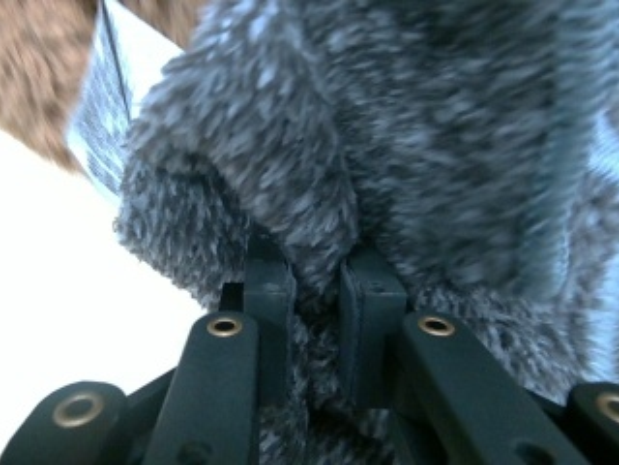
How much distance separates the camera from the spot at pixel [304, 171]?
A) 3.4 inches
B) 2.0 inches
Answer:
A
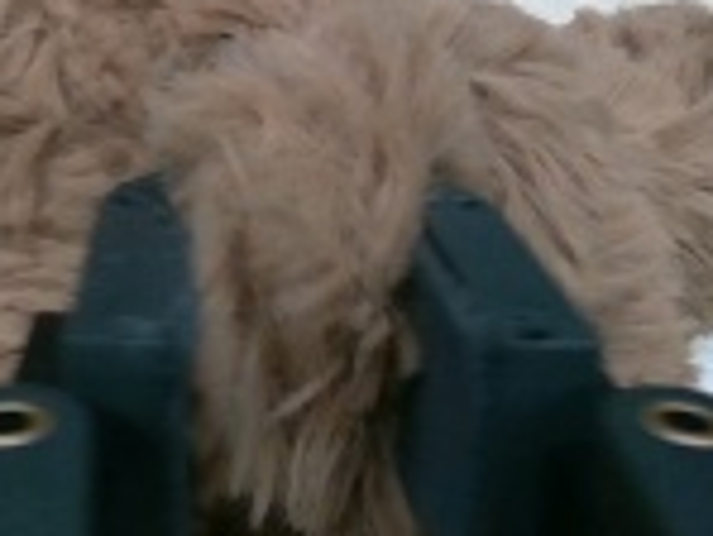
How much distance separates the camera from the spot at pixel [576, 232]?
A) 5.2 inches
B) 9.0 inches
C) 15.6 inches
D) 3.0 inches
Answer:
A
